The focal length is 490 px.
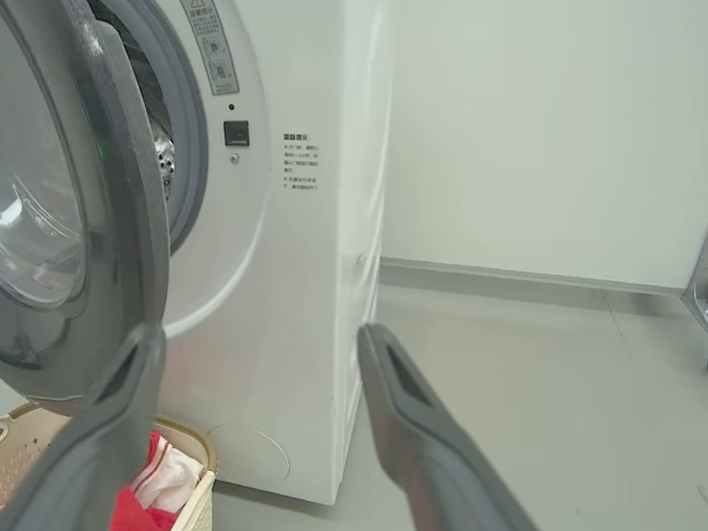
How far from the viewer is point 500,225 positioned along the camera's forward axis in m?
1.080

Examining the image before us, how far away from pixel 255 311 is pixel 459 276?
85.0 centimetres

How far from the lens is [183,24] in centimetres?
37.4

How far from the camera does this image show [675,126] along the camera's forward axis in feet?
3.153

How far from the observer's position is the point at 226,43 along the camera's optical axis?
14.89 inches

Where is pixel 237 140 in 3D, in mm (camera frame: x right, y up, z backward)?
(-99, 107, -413)

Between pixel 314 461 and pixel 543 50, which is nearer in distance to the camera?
pixel 314 461

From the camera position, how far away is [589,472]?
0.724 meters

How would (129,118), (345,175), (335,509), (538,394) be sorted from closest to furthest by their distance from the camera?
(129,118), (345,175), (335,509), (538,394)

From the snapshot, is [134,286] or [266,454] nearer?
[134,286]

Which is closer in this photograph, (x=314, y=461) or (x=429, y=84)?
(x=314, y=461)

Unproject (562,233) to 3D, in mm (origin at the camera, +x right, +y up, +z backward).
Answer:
(393, 60, -1071)

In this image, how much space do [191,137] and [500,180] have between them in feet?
2.458

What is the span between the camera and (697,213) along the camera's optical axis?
1026mm

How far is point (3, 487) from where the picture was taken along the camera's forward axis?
0.493m

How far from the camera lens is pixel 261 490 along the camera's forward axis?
2.036ft

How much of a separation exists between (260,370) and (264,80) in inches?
11.12

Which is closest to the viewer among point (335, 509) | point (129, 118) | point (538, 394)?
point (129, 118)

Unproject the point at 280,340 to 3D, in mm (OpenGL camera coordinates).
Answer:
(-73, -74, -481)

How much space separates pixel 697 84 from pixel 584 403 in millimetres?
547

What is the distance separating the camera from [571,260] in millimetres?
1097

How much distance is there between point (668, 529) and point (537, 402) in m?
0.240

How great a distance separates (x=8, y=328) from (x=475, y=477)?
483 mm
